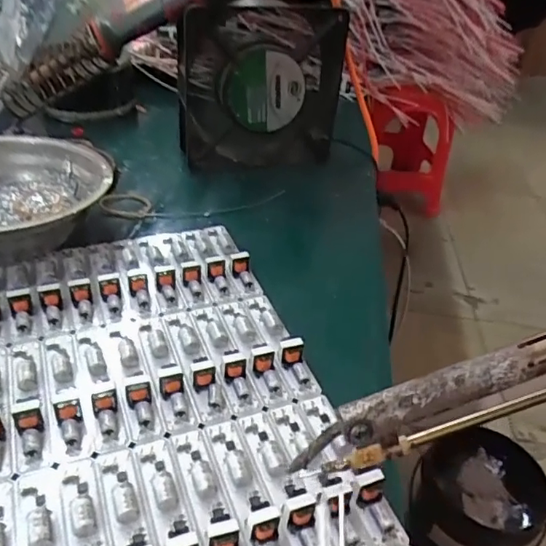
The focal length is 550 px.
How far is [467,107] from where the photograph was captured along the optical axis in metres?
0.638

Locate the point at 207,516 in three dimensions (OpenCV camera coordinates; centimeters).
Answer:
(-2.5, 9.2, 20.8)

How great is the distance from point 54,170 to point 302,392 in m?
0.240

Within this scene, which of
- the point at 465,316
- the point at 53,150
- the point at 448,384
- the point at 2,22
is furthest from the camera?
the point at 465,316

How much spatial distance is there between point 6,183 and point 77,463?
0.230 meters

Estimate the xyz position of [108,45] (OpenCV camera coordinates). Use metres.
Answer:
(-0.116, -0.160, 0.387)

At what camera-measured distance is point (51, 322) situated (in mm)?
279

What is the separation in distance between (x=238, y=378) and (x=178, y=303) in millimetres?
66

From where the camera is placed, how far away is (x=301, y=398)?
0.257m

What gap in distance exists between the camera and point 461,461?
3.108 ft

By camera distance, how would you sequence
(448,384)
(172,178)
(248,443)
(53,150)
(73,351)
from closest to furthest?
(448,384) → (248,443) → (73,351) → (53,150) → (172,178)

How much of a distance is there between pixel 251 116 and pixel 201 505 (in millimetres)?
307

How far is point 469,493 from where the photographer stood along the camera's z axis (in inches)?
36.17

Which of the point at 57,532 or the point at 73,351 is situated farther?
the point at 73,351

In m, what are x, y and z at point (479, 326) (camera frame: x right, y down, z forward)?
(0.540, 0.140, 1.439)

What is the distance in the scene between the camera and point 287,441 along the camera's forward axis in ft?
0.783

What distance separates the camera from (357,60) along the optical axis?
616mm

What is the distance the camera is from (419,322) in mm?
1501

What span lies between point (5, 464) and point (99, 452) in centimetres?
3.6

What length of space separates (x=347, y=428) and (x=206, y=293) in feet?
0.499

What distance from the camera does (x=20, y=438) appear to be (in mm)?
223

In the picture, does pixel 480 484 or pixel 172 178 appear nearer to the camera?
pixel 172 178

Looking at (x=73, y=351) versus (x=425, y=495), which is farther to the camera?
(x=425, y=495)
